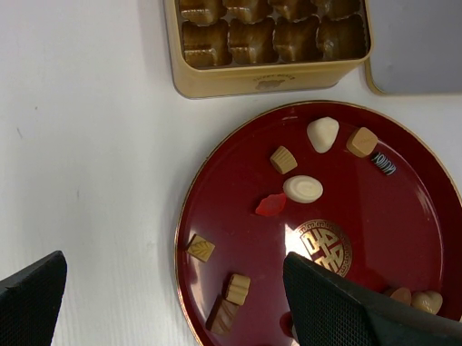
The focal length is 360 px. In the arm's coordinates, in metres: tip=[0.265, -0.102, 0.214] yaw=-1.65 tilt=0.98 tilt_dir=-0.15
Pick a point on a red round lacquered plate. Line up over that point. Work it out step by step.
Red round lacquered plate: pixel (394, 231)
Spot straight below the gripper: (156, 259)
Offset right in the image: about 0.250 m
Offset up in the image: about 0.027 m
Image right, in the arm's axes = (cos(yaw), sin(yaw)) = (cos(-1.65), sin(-1.65)) = (-0.079, -0.997)
Image up, in the arm's axes = (-sin(yaw), cos(yaw)) = (0.997, -0.079)
Move = offset right * image right + offset up * image up = 0.250 * (-0.079, -0.997) + 0.027 * (0.997, -0.079) = (0.007, -0.251) m
Target = tip + move = (0.265, -0.102) + (0.007, -0.251) = (0.272, -0.353) m
Length of the move = sqrt(0.007^2 + (-0.251)^2) = 0.251 m
Lined up before moving (within 0.02 m)? 0.251 >= 0.02, so no
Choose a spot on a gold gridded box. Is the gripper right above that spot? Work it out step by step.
Gold gridded box: pixel (232, 79)
Spot straight below the gripper: (156, 259)
Offset right in the image: about 0.068 m
Offset up in the image: about 0.163 m
Image right, in the arm's axes = (cos(yaw), sin(yaw)) = (cos(-1.65), sin(-1.65)) = (-0.079, -0.997)
Image up, in the arm's axes = (-sin(yaw), cos(yaw)) = (0.997, -0.079)
Move = offset right * image right + offset up * image up = 0.068 * (-0.079, -0.997) + 0.163 * (0.997, -0.079) = (0.157, -0.081) m
Target = tip + move = (0.265, -0.102) + (0.157, -0.081) = (0.422, -0.183) m
Length of the move = sqrt(0.157^2 + (-0.081)^2) = 0.177 m
Lined up (within 0.02 m)? 0.177 >= 0.02, so no
